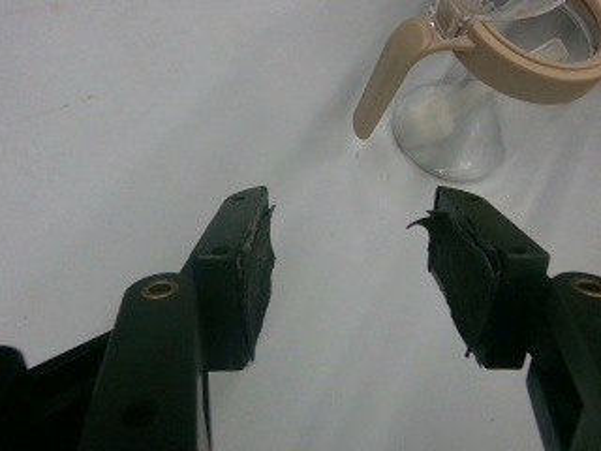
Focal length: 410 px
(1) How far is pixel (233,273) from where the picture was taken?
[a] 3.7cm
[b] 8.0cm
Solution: [b]
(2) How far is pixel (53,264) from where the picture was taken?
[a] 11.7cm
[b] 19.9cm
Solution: [b]
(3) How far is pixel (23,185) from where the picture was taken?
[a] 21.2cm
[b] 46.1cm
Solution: [a]
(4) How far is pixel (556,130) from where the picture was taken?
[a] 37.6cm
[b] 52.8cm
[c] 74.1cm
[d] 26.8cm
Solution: [d]
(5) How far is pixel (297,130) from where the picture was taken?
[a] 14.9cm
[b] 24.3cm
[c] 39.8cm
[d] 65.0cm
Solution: [b]
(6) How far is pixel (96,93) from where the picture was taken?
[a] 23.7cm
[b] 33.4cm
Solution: [a]
